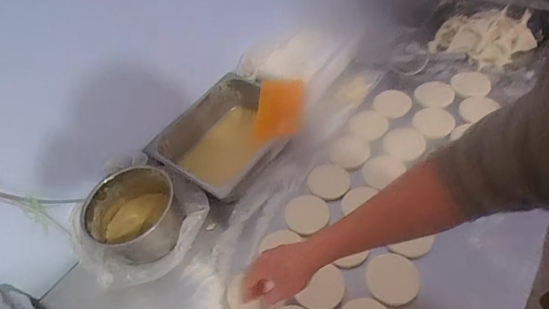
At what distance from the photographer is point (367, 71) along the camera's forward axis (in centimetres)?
115.7

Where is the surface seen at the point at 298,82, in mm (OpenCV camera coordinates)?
(62, -186, 983)

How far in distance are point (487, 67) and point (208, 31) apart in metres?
0.754

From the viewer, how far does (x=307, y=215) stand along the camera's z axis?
2.730 feet

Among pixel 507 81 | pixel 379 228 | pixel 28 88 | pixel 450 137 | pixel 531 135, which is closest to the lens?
pixel 531 135

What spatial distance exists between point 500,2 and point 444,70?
36.0 centimetres

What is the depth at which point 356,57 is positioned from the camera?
1193 mm

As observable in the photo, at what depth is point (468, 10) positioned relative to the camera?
4.086ft

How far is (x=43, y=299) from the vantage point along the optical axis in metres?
0.815

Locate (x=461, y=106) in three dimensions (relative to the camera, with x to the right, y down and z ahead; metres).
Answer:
(0.474, -0.120, 0.970)

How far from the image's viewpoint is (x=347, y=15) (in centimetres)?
115.9

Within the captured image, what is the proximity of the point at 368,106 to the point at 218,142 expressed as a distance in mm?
411

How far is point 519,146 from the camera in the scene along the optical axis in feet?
1.243

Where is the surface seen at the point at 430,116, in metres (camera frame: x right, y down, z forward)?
(0.393, -0.095, 0.966)

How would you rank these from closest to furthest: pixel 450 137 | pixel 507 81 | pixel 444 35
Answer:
pixel 450 137 → pixel 507 81 → pixel 444 35

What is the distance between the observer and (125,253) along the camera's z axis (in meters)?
0.800

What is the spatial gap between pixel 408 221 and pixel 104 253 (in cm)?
60.2

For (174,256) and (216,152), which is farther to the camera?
(216,152)

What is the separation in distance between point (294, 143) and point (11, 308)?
2.162 ft

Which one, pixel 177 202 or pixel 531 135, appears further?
pixel 177 202

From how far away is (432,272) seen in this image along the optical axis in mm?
729

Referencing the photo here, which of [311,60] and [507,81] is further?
[311,60]

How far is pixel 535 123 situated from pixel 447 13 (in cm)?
110.1
